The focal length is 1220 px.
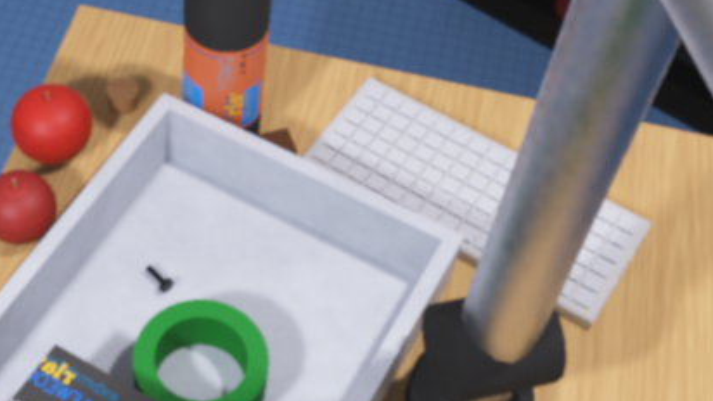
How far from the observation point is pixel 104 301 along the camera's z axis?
41.63 inches

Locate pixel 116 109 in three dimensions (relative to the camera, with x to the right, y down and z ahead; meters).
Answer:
(-0.234, -0.089, 1.178)

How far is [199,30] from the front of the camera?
3.388 ft

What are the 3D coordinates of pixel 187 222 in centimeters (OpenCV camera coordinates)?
(-15.5, 2.0, 111.7)

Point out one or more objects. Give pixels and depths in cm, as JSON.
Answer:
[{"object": "cylinder", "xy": [123, 95], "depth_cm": 117.0}]

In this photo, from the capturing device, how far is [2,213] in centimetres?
103.7

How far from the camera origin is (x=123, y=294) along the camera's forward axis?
1064mm

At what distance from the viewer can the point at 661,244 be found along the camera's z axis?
117.1cm

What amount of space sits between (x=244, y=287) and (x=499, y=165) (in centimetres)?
27.5

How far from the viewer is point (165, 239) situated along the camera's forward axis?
3.618 feet

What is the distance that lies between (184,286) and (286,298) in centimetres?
9.1

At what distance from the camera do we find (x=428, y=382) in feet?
3.336

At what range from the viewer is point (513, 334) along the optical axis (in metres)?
0.891
